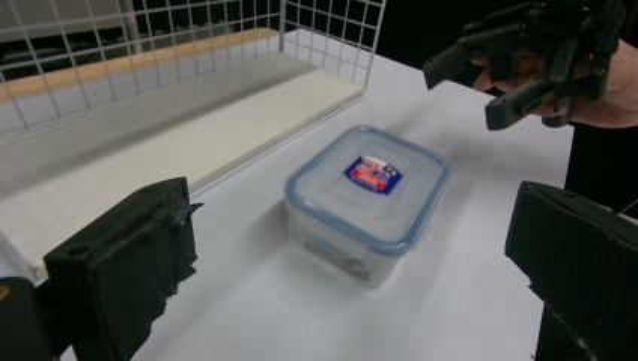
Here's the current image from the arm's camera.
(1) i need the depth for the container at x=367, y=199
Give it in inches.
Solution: 8.6 in
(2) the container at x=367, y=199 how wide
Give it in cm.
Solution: 9.2 cm
